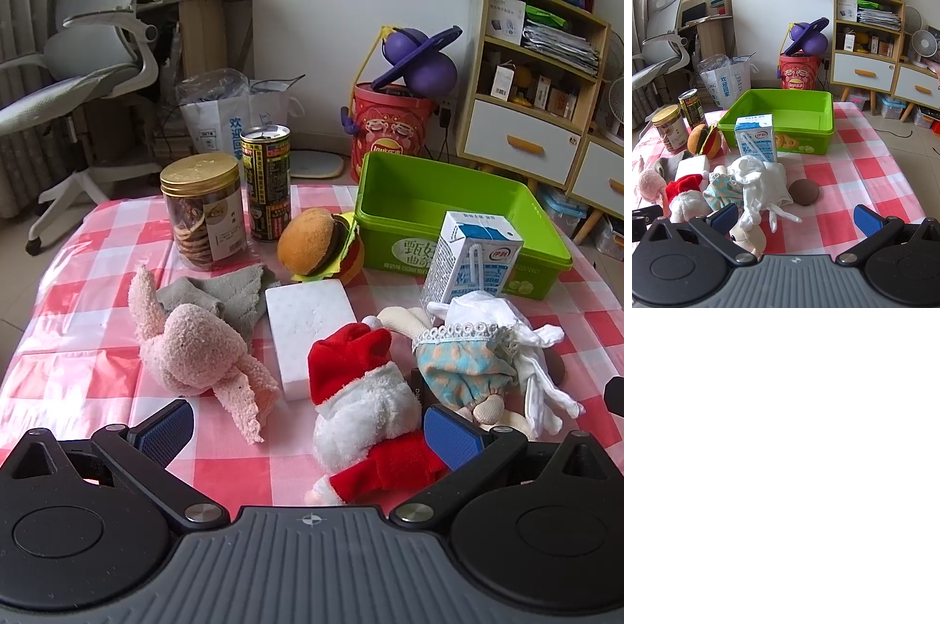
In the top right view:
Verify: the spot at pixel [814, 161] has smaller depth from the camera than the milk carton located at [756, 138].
no
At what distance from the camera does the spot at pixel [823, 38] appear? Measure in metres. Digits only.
0.891
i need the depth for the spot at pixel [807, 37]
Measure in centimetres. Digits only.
88.1
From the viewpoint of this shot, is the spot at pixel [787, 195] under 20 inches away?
yes
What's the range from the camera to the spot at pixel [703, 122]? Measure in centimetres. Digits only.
43.7
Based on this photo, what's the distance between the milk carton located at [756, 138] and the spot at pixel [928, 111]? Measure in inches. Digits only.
47.5
